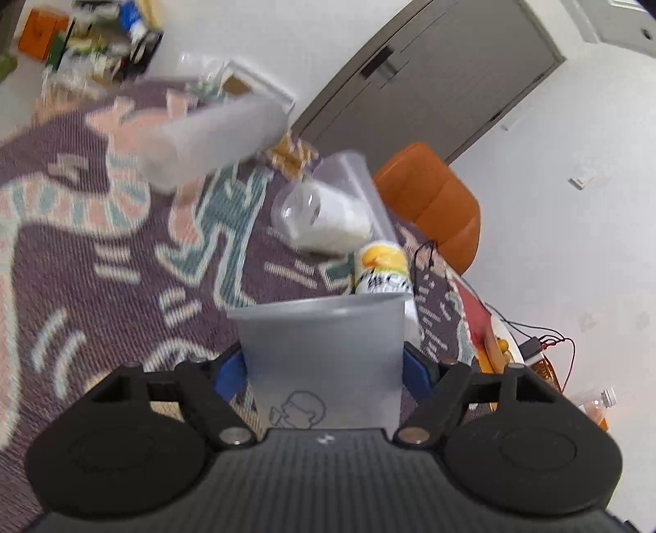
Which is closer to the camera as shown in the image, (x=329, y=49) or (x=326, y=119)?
(x=329, y=49)

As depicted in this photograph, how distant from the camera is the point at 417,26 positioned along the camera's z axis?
1157mm

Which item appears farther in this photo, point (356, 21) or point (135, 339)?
point (356, 21)

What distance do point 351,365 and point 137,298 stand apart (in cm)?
14.5

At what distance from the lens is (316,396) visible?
4.41 inches

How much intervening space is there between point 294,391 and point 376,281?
7.77 inches

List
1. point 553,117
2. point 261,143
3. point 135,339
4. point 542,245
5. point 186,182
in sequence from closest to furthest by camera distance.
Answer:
1. point 135,339
2. point 186,182
3. point 261,143
4. point 542,245
5. point 553,117

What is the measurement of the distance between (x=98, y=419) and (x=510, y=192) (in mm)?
1539

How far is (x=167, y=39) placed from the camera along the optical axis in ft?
3.81

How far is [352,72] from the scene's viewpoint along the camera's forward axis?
1376mm

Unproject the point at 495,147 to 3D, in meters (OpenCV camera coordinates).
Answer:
(0.956, -0.708, 1.411)

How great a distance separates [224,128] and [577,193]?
50.66 inches

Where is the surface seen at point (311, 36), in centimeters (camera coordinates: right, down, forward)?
(-7.0, -124.4, 124.2)

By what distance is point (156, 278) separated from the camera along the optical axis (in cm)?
18.9

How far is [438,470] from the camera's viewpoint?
4.8cm

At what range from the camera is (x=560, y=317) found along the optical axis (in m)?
0.79

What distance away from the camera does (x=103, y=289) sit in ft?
0.51

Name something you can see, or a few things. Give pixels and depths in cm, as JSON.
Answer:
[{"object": "frosted translucent cup", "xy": [324, 353], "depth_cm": 10.8}]
